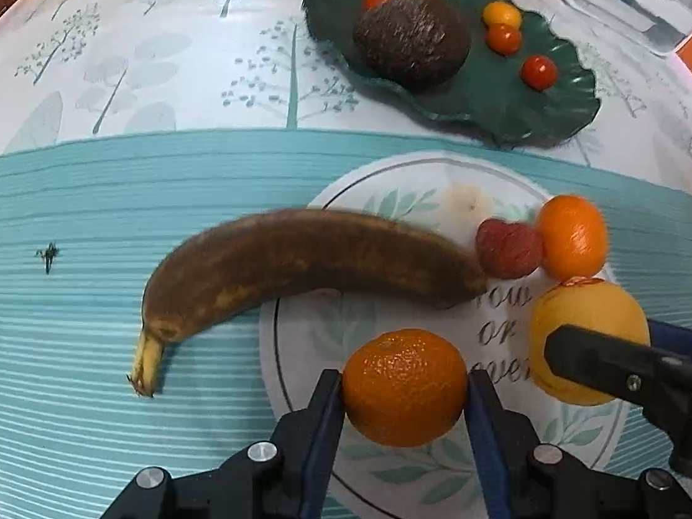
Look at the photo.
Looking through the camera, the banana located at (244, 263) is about 5.1 inches away.
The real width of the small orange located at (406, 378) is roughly 1.5 inches.
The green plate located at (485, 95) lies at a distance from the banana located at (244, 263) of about 8.0 inches.
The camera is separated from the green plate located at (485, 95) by 9.5 inches.
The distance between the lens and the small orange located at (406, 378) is 4.1 inches.
